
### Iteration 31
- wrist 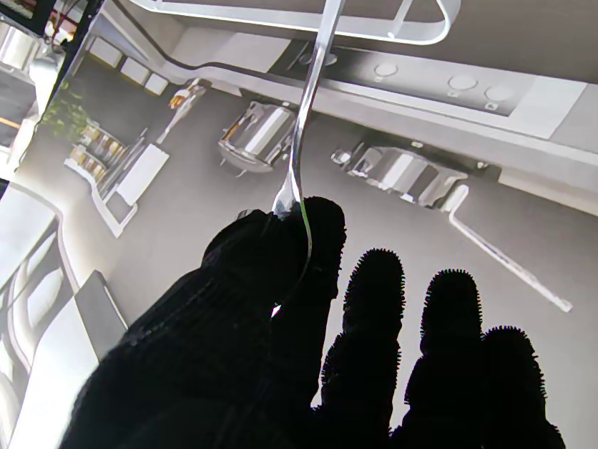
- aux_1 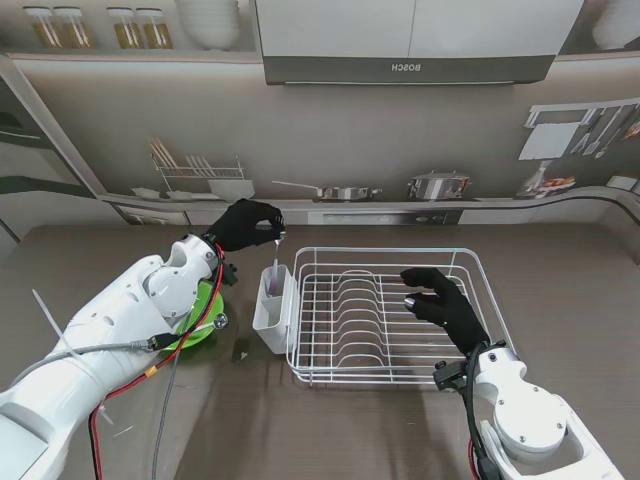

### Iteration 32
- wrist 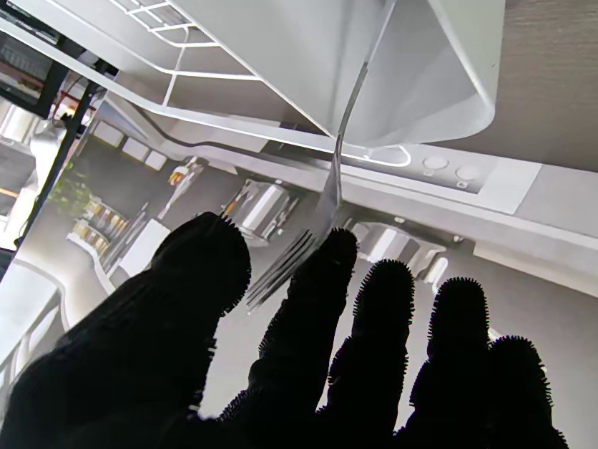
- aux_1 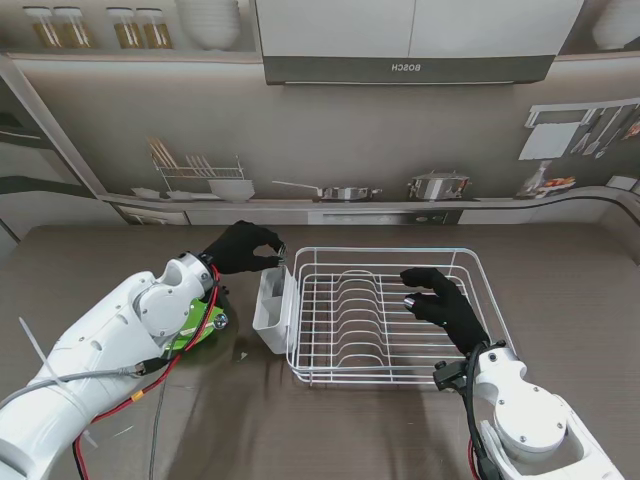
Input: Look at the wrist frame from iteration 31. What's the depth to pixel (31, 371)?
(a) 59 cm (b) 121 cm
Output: a
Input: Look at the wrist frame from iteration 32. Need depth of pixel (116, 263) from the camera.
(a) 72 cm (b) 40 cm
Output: a
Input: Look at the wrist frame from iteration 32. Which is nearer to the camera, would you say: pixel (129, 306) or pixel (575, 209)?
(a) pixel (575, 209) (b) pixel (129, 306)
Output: b
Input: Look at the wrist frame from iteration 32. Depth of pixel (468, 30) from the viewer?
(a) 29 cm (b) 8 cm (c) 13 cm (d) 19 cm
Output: b
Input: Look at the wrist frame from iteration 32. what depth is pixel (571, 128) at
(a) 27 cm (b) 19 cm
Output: a
